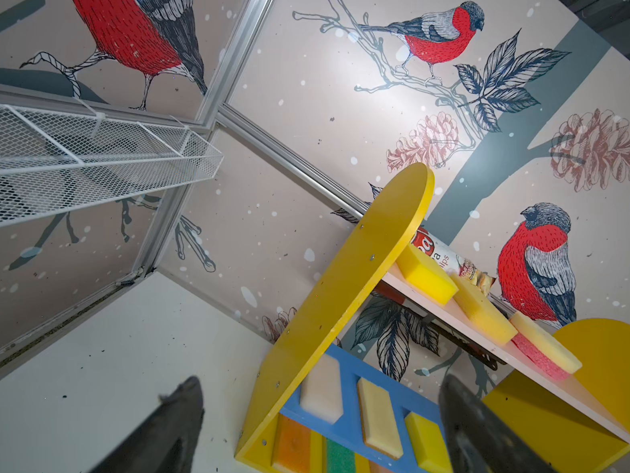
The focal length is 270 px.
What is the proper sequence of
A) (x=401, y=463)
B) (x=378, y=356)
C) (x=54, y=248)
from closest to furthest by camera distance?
(x=54, y=248) < (x=401, y=463) < (x=378, y=356)

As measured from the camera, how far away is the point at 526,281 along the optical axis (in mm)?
673

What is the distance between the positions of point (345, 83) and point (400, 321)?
1.897 ft

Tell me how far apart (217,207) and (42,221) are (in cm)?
33.5

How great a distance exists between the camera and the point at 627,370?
46.2cm

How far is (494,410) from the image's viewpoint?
0.62 meters

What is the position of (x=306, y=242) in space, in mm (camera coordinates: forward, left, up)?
(700, 22, -13)

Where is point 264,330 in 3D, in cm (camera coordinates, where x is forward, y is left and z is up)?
(77.8, 14.3, -24.9)

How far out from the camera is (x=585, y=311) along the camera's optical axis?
673 millimetres

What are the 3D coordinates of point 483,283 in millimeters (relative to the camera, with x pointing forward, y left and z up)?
(570, -359, -93)

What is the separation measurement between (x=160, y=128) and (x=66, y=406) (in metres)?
0.41

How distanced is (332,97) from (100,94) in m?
0.41

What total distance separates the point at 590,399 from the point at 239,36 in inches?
34.83

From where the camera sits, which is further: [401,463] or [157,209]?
[157,209]

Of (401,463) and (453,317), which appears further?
(401,463)

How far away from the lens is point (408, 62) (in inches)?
22.25

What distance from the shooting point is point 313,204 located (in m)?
0.67

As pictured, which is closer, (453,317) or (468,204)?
(453,317)

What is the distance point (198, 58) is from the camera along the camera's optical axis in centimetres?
49.2

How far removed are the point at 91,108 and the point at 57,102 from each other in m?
0.04

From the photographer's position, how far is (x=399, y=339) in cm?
75.8

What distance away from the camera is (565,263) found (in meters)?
0.65

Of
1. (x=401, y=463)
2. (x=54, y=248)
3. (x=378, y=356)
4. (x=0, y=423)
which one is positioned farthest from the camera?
(x=378, y=356)
